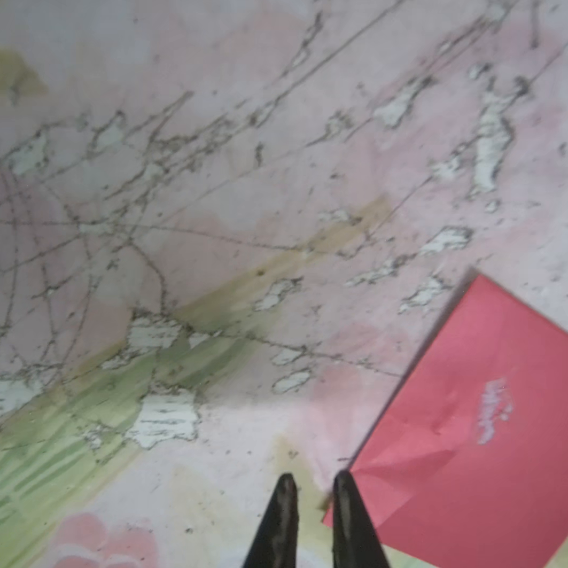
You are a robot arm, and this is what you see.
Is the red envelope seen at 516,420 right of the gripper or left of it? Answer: right
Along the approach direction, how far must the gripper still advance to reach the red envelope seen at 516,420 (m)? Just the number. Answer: 0.046
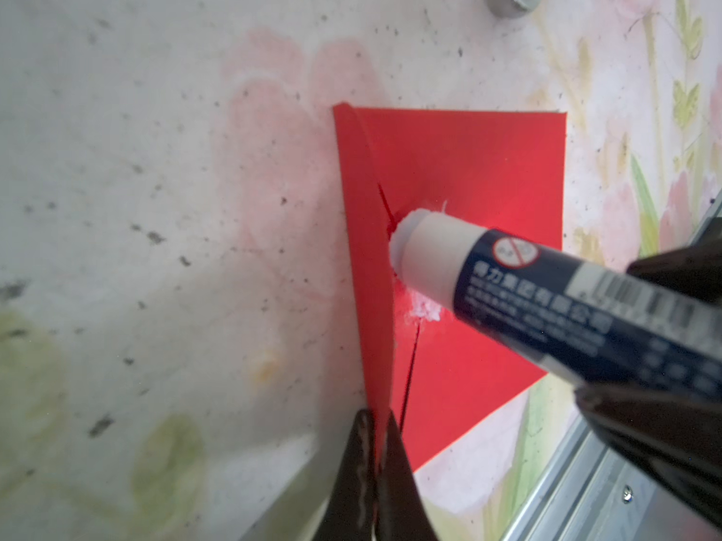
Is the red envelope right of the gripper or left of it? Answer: right
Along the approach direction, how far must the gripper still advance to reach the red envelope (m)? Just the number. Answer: 0.050
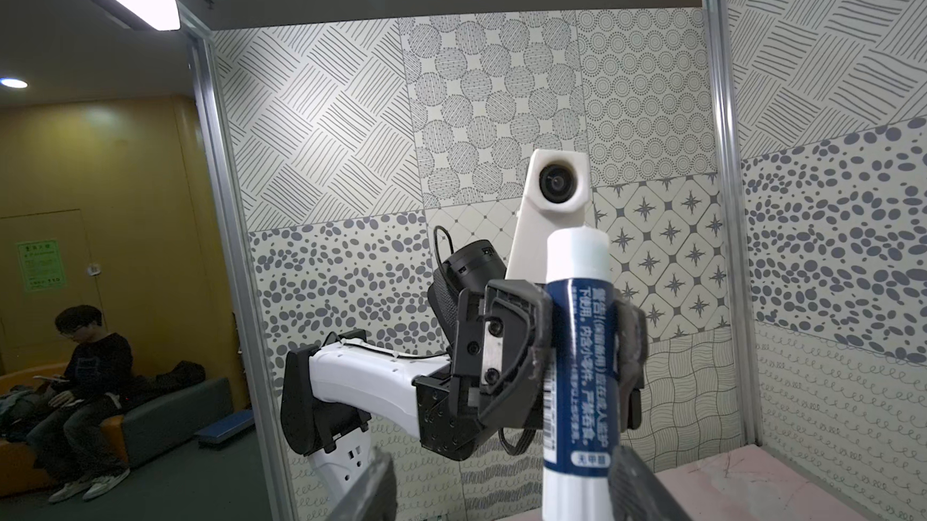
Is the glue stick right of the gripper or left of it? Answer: right
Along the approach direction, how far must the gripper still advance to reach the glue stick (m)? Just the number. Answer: 0.019
